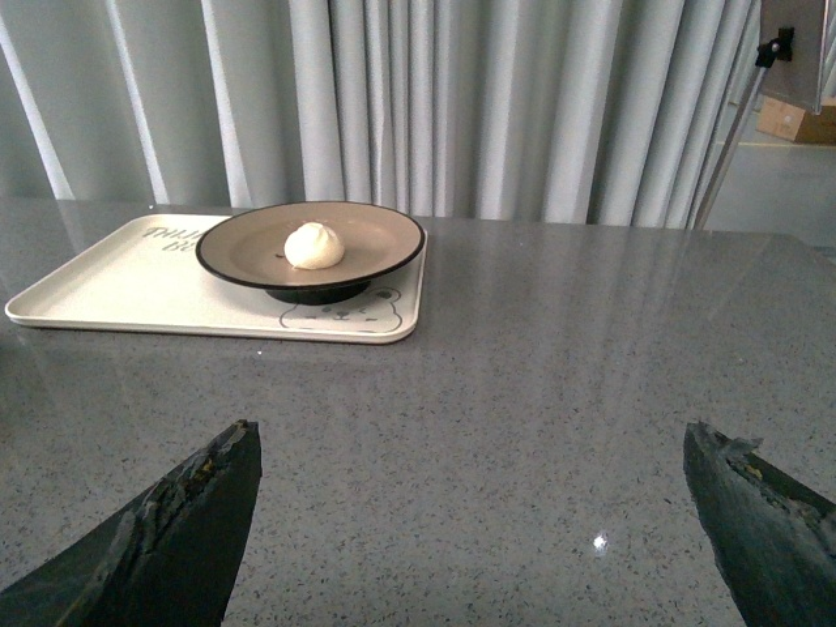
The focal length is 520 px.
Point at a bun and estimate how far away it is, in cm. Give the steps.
Position in the image: (314, 246)
Endpoints: (285, 246), (344, 246)
Size in pixels = 344 − 285 = 59 px
True size ≈ 5.7 cm
Distance from the camera = focal length × true size ÷ size in pixels = 520 × 5.7 ÷ 59 = 50.2 cm
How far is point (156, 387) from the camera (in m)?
0.387
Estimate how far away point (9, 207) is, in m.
0.720
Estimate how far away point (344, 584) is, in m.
0.257
